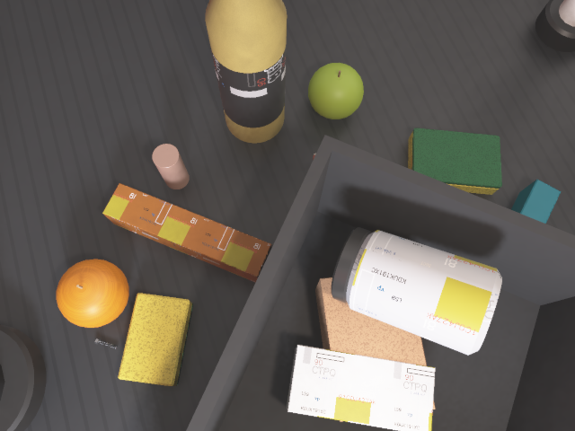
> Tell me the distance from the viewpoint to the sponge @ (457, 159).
About 58.4 centimetres
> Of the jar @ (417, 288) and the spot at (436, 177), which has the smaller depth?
The jar @ (417, 288)
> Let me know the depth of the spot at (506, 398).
About 52.3 centimetres
